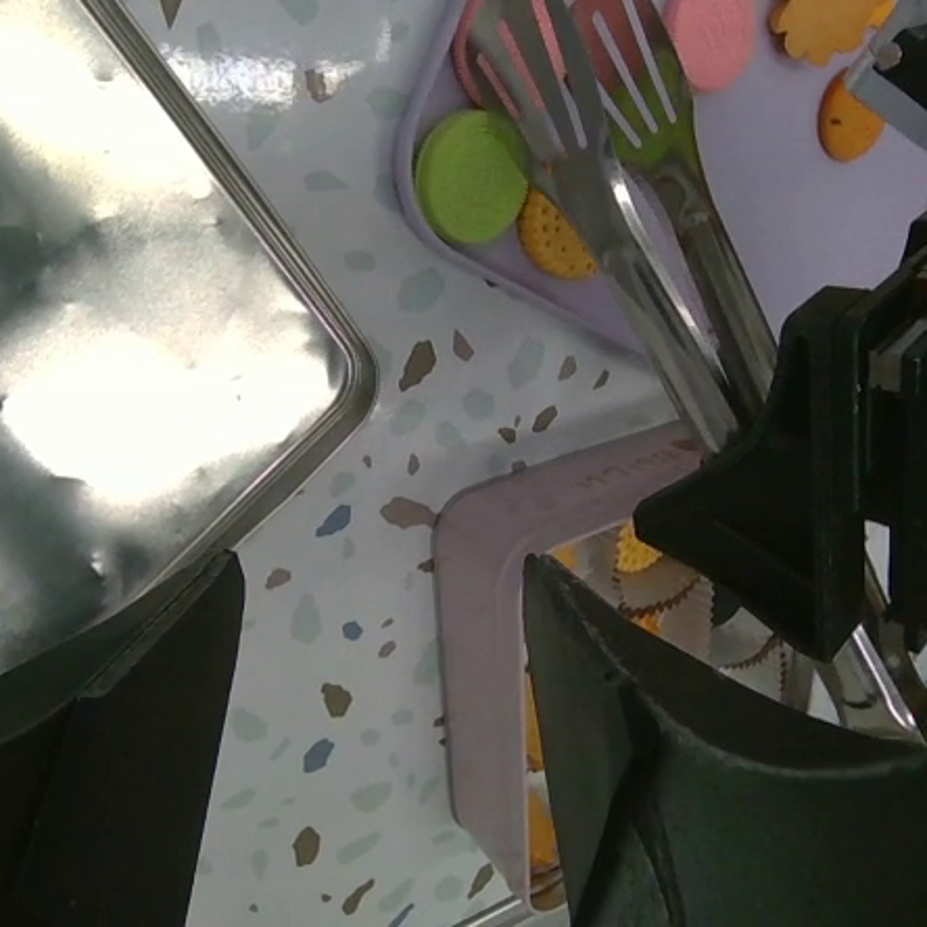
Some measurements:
From which side of the photo should a sideways-moving cover start so that the round dotted cookie near (x=548, y=239) stays visible longer than the pink cookie near (x=710, y=13), left or right?
1) left 2) right
2
From the camera's viewpoint, should the round dotted cookie near (x=548, y=239) be moved left or right to close the sideways gap to the pink cookie near (x=710, y=13)?
1) left 2) right
2
